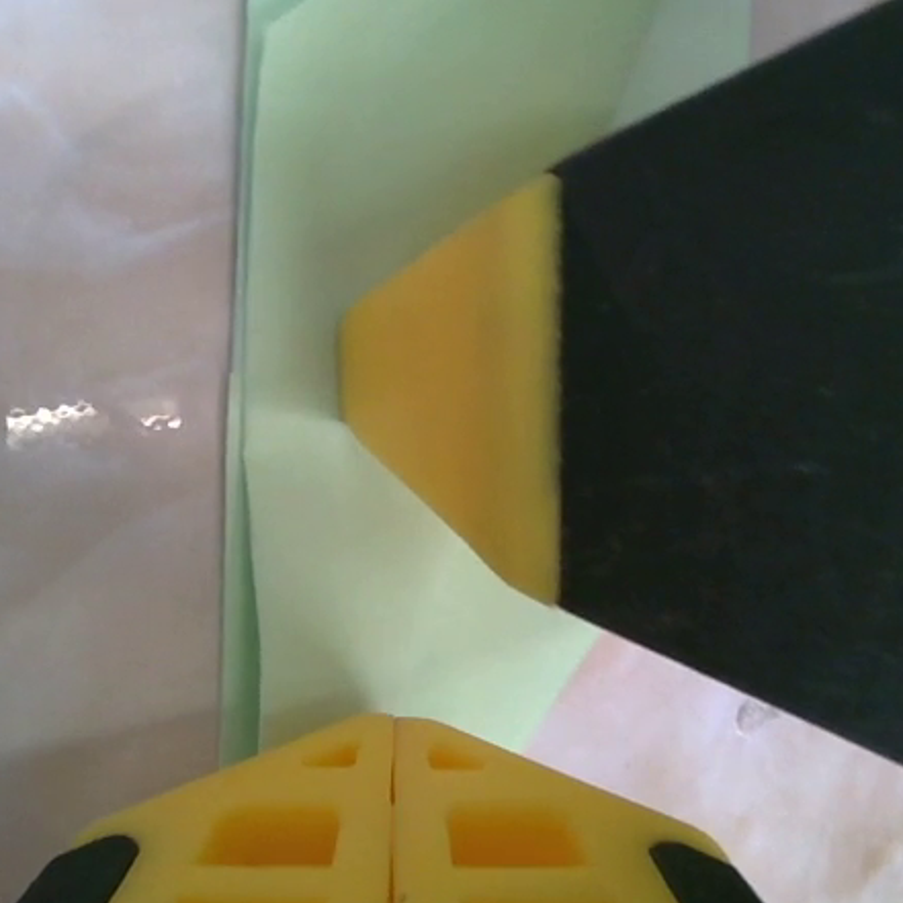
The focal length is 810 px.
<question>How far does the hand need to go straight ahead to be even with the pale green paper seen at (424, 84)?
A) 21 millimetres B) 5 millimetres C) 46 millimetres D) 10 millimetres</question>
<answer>C) 46 millimetres</answer>
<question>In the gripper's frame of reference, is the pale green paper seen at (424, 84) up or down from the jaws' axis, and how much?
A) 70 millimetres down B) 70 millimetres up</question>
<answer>B) 70 millimetres up</answer>
